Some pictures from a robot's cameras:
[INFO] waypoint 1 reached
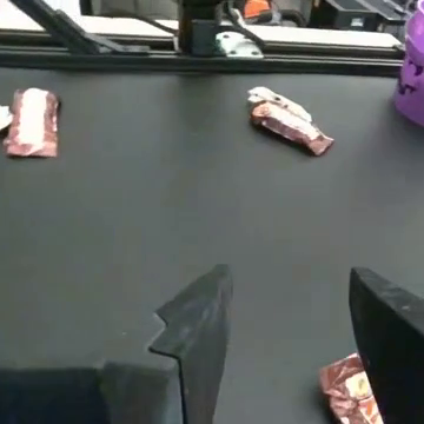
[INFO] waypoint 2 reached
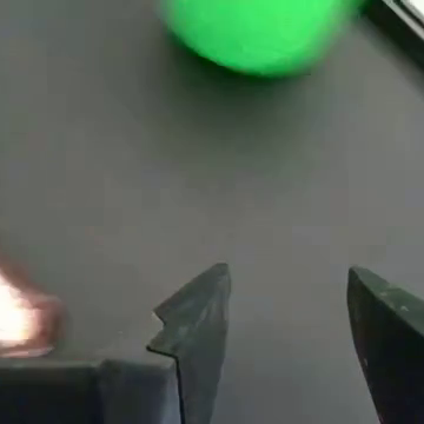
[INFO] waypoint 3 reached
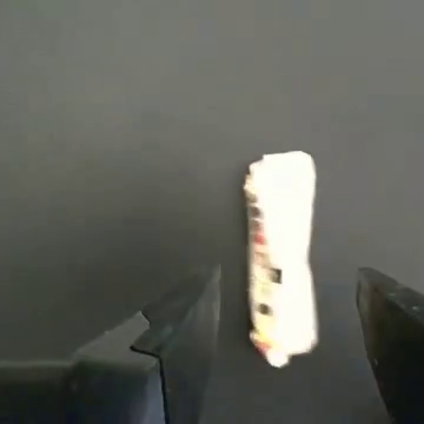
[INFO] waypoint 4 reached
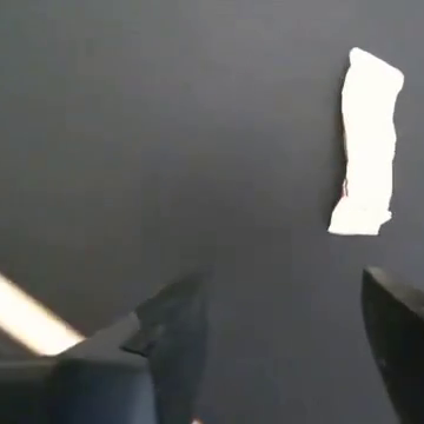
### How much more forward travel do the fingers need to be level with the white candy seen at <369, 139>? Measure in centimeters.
8.4

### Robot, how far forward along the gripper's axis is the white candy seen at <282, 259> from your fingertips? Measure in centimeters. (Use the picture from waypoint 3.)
3.8

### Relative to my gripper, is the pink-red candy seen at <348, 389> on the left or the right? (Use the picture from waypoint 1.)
right

